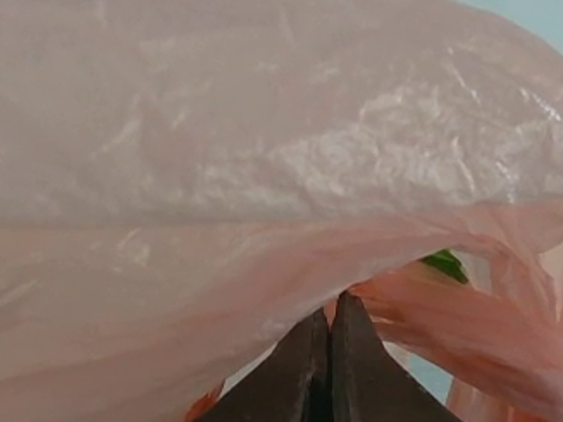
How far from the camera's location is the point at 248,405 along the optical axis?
0.086 m

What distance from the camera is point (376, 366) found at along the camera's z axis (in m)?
0.100

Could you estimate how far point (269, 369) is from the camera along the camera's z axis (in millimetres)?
100

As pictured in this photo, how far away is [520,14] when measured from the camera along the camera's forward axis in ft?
2.157
